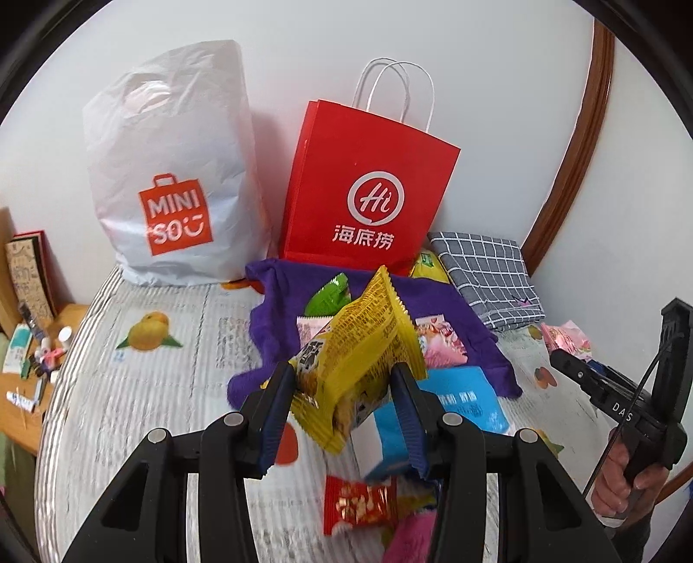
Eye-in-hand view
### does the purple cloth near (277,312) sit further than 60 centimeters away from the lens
No

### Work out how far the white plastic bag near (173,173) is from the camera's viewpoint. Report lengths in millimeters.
The depth is 228 millimeters.

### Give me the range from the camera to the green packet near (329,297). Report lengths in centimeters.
I'd estimate 33.1 centimeters.

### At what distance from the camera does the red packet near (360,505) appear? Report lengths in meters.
0.163 meters from the camera.

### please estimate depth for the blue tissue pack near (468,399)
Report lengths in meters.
That's 0.230 meters.

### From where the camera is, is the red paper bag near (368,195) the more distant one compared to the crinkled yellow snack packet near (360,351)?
Yes

